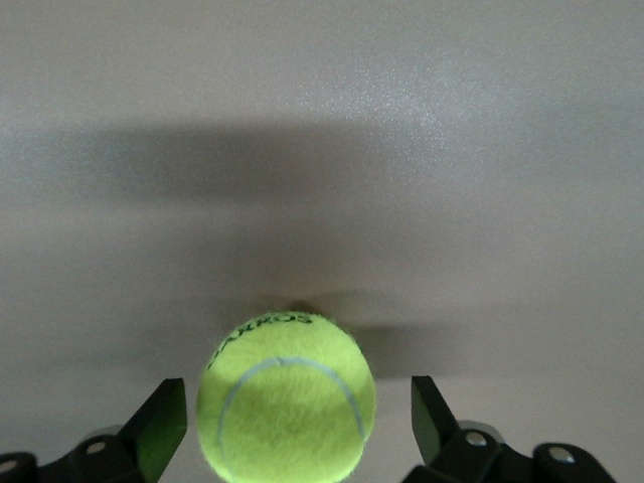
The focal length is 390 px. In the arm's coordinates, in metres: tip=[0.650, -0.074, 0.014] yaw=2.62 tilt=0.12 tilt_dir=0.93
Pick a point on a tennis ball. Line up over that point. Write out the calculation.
Tennis ball: at (287, 396)
Where the gripper would land: (298, 384)
Gap right in the picture: about 0.000 m
Gap up in the picture: about 0.018 m, ignoring height (the point only appears below the landing spot because of the viewpoint)
Picture right, in the arm's axes = (cos(yaw), sin(yaw)) = (cos(2.62), sin(2.62)) = (-0.867, 0.498)
Picture up, in the arm's axes = (-sin(yaw), cos(yaw)) = (-0.498, -0.867)
Move = gap right * picture right + gap up * picture up = 0.000 * (-0.867, 0.498) + 0.018 * (-0.498, -0.867) = (-0.009, -0.016) m
Goal = tip + move = (0.650, -0.074) + (-0.009, -0.016) = (0.641, -0.090) m
Distance to move = sqrt((-0.009)^2 + (-0.016)^2) = 0.018 m
Already lined up (within 0.02 m)? 0.018 < 0.02, so yes
